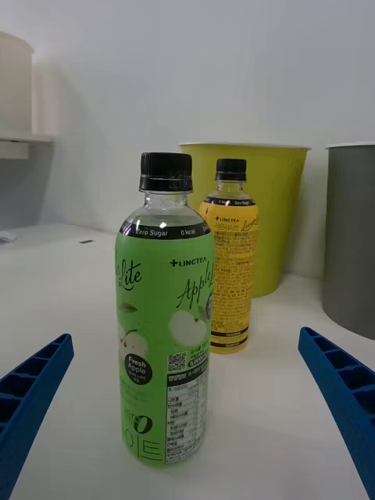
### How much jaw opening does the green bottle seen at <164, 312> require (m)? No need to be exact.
0.06 m

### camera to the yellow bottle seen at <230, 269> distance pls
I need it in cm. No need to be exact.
31 cm

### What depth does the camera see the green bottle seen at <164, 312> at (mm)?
176 mm

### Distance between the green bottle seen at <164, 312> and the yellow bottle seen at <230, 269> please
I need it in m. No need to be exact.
0.15 m

